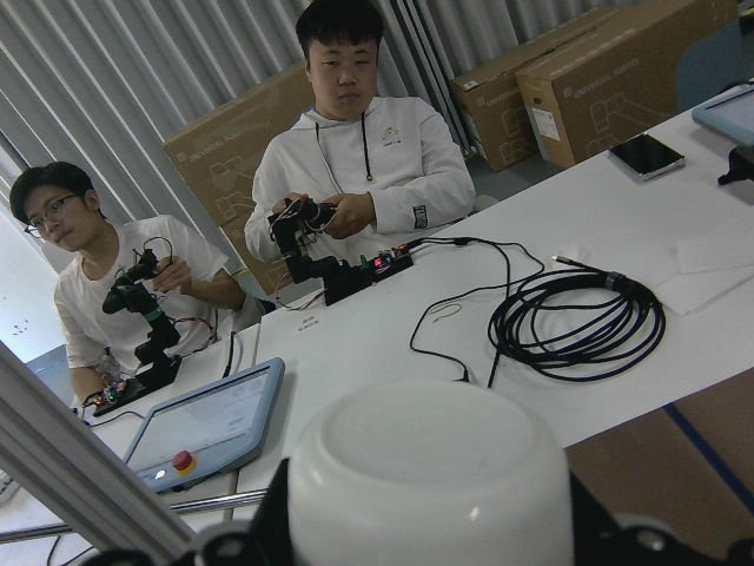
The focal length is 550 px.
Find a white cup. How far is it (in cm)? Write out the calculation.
Position in the image: (412, 472)
Edges: (289, 473), (567, 473)
Apparent span = 567 - 289 = 278 px
Physical span: about 5.7 cm
Distance = focal length * physical span / apparent span = 550 * 5.7 / 278 = 11.3 cm
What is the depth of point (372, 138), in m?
1.381
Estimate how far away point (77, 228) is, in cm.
135.2
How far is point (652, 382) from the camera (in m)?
0.632
